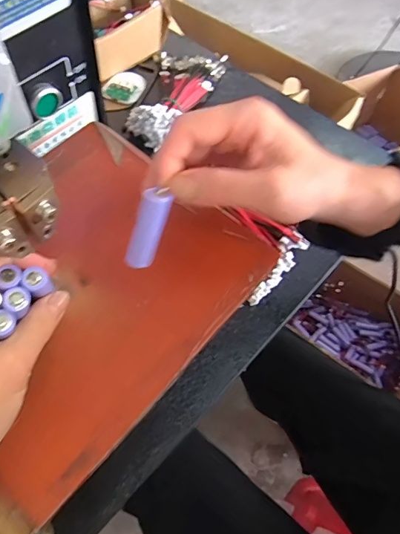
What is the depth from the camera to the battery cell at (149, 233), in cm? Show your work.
Edge pixels: (160, 189), (135, 269)
True size across the line of sight ~ 4.7 cm
Size in pixels = sqrt((160 - 135)**2 + (269 - 189)**2) = 84 px
Focal length ~ 420 px
Distance from the camera = focal length * true size / size in pixels = 420 * 4.7 / 84 = 23.5 cm
